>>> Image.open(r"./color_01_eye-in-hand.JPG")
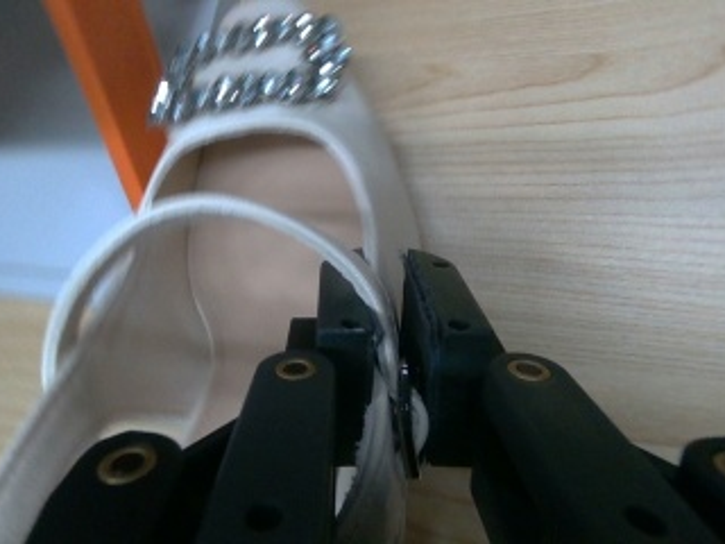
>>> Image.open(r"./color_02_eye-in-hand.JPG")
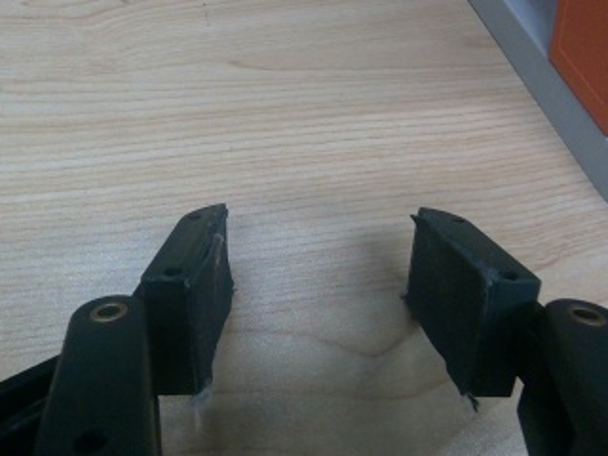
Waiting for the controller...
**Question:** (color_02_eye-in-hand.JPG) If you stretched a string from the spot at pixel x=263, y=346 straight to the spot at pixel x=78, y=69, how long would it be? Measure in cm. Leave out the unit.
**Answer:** 12.0

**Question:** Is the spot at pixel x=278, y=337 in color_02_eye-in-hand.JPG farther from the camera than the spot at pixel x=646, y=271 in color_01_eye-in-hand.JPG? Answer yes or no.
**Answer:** No

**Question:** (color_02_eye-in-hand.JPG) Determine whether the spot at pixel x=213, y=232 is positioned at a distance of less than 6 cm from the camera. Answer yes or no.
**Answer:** No

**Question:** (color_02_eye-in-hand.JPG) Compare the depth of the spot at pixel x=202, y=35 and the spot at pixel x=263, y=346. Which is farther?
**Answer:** spot at pixel x=202, y=35

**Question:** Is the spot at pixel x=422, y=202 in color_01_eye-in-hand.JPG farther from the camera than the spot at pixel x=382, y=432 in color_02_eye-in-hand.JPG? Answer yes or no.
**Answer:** Yes

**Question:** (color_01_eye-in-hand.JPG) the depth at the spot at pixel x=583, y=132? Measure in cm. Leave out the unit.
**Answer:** 15.1

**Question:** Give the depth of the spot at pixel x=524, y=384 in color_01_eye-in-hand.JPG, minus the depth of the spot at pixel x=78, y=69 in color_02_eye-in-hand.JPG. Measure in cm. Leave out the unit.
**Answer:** -7.4

